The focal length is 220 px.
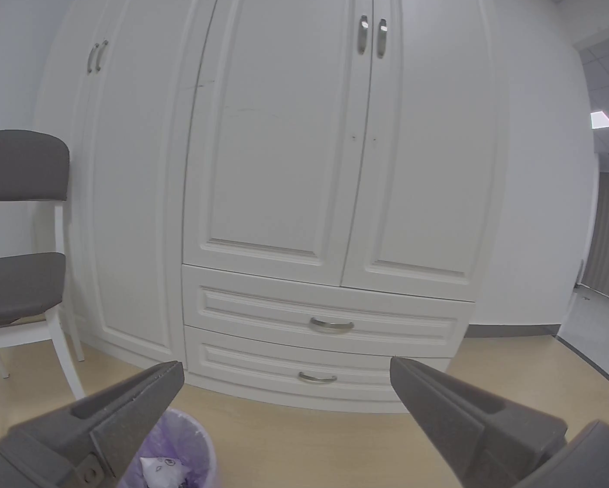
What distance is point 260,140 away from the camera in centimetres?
46.4

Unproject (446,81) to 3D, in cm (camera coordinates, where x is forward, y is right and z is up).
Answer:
(42.6, 34.8, 38.6)

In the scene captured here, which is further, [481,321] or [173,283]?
[481,321]

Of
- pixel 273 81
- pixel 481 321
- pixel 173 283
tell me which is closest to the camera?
pixel 273 81

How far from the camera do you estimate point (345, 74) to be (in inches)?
17.02

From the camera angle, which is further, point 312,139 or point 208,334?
point 208,334

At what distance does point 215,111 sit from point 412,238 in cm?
54.1

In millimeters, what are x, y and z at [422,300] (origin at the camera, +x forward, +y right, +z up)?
(531, 303, -141)

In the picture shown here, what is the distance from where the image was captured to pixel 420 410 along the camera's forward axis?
6.9 centimetres

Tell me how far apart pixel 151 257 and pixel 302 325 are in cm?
44.1

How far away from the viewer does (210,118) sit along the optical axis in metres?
0.451

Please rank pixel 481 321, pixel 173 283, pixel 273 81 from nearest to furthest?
1. pixel 273 81
2. pixel 173 283
3. pixel 481 321

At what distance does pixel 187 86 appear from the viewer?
0.433 metres

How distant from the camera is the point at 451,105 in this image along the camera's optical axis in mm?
438

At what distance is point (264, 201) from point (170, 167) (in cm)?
25.3

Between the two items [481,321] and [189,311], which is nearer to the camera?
[189,311]

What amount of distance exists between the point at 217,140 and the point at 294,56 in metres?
0.262

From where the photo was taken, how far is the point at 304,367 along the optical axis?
57.8cm

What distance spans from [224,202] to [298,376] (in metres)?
0.514

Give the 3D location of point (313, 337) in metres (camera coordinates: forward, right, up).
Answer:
(0.554, 0.027, -0.240)

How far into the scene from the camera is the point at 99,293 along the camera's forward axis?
1.802 ft

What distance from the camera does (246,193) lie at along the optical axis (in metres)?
0.488

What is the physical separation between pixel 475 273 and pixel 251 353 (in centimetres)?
64.3
